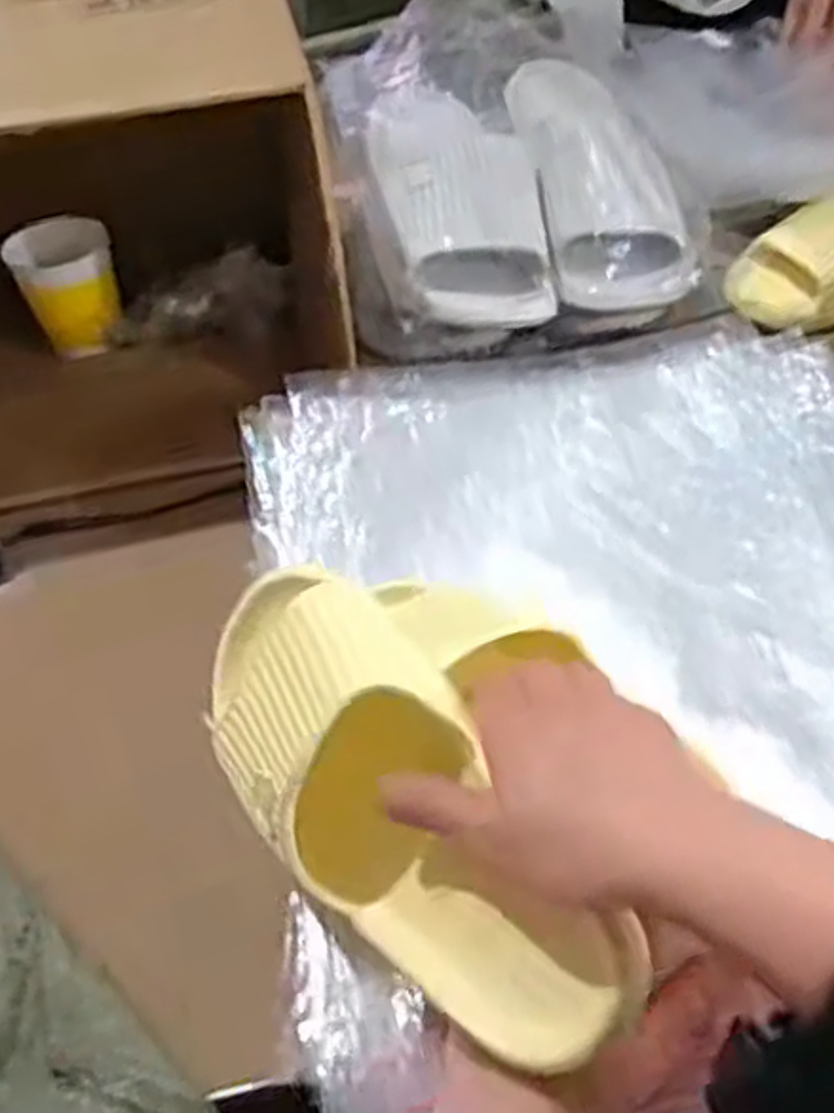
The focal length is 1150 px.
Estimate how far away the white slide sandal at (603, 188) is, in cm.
83.8
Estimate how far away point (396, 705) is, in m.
0.426
